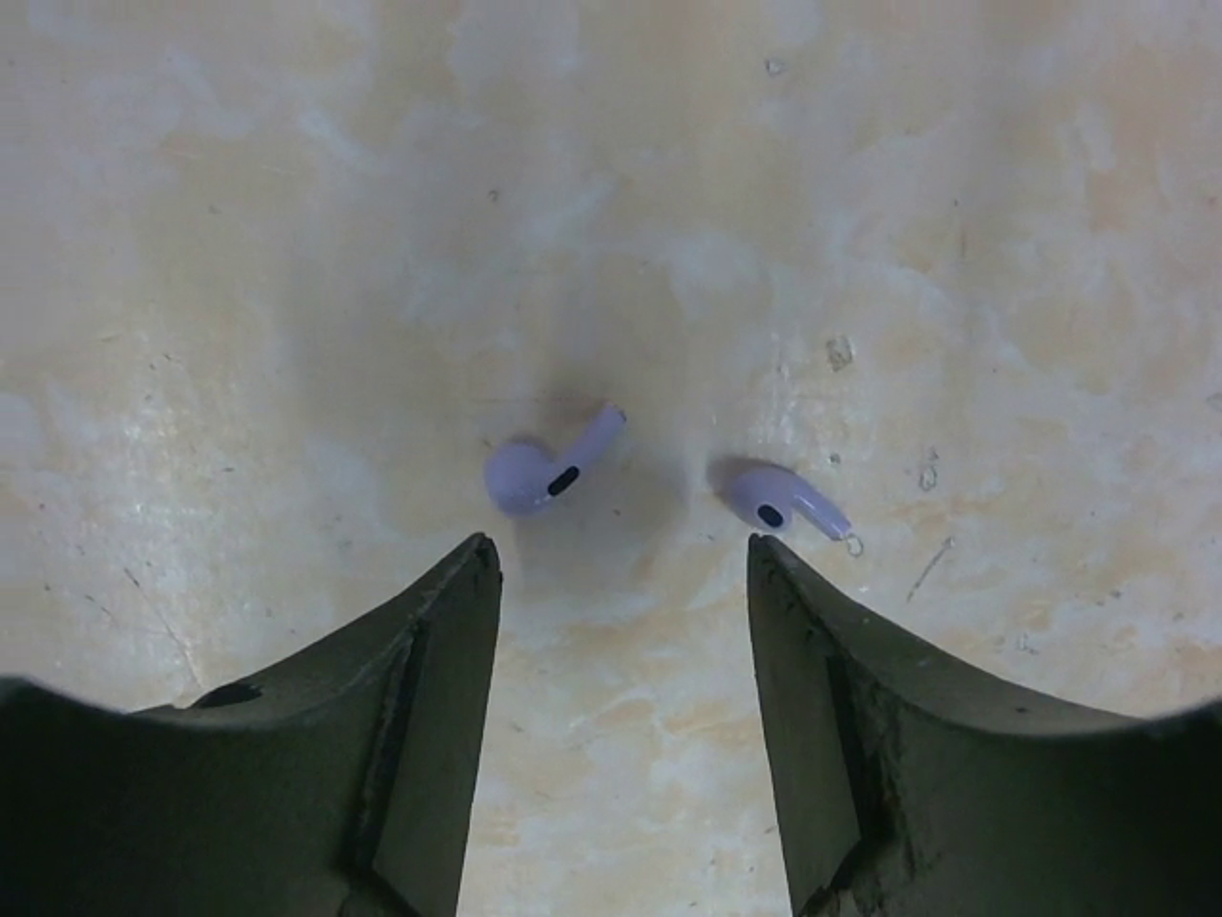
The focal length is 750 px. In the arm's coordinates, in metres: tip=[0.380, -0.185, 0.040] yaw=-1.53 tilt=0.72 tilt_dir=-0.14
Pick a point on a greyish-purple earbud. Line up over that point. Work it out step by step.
Greyish-purple earbud: pixel (766, 495)
Where the gripper would land: (611, 527)
Gap right in the image ≈ 0.035 m
Gap up in the image ≈ 0.007 m
Image right, in the arm's axes = (cos(yaw), sin(yaw)) = (cos(-1.53), sin(-1.53)) = (0.041, -0.999)
Image up, in the arm's axes = (-sin(yaw), cos(yaw)) = (0.999, 0.041)
Move = gap right * image right + gap up * image up = 0.035 * (0.041, -0.999) + 0.007 * (0.999, 0.041) = (0.008, -0.035) m
New position = tip + move = (0.380, -0.185) + (0.008, -0.035) = (0.388, -0.220) m
Distance to move = sqrt(0.008^2 + (-0.035)^2) = 0.036 m
Lined up before moving (within 0.02 m)? 0.036 >= 0.02, so no
